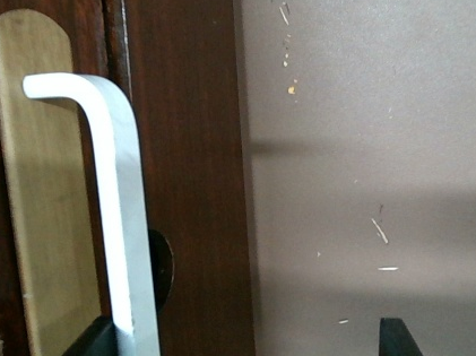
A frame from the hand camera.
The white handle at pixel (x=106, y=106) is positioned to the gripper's left.
